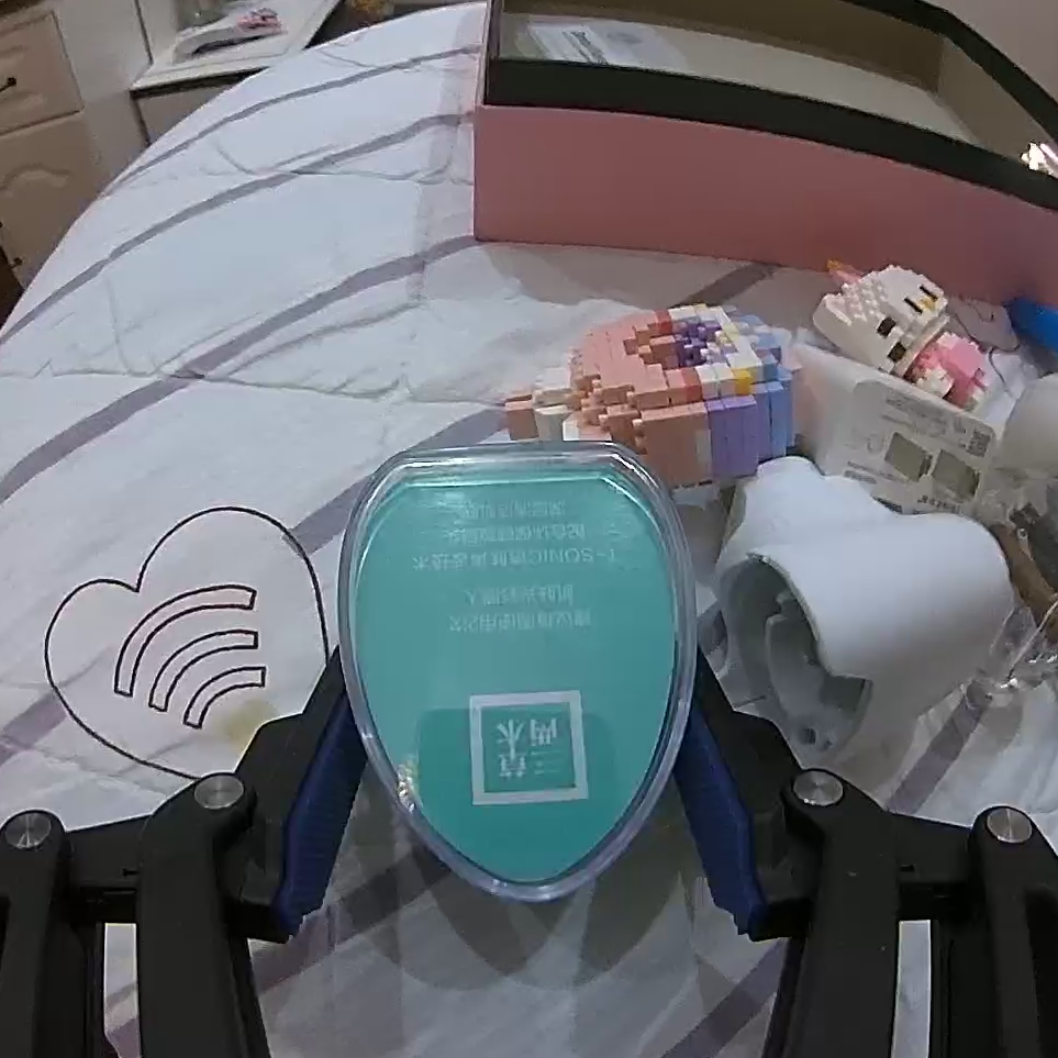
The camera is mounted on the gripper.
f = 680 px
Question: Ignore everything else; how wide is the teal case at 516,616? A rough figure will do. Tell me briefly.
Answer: It's about 0.05 m across.

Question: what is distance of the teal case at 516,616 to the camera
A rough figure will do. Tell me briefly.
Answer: The camera is 0.09 m from the teal case at 516,616.

